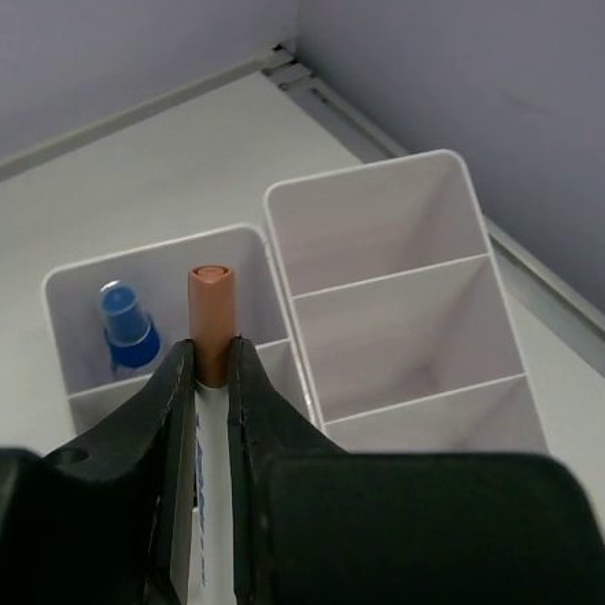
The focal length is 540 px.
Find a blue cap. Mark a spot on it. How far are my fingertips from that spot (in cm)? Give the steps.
Where the fingertips would meet: at (215, 355), depth ≈ 14.9 cm
Blue cap: at (129, 329), depth ≈ 22.3 cm
Forward = object depth - fingertip depth = 22.3 - 14.9 = 7.4 cm
Right of the fingertips ≈ -3.8 cm
Down from the fingertips ≈ -0.1 cm
Total distance = sqrt(forward^2 + right^2 + down^2) = sqrt(7.4^2 + (-3.8)^2 + (-0.1)^2) = 8.3 cm
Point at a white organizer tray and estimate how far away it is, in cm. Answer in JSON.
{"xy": [373, 312], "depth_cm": 25.5}
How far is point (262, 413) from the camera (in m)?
0.095
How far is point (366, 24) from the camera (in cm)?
46.0
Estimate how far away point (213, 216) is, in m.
0.413
